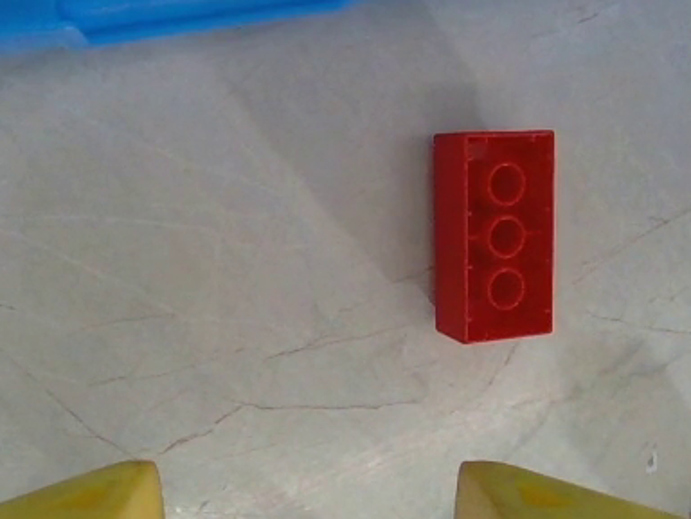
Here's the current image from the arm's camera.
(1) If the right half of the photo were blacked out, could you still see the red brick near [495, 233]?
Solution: no
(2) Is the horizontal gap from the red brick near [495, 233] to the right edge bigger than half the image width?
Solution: no
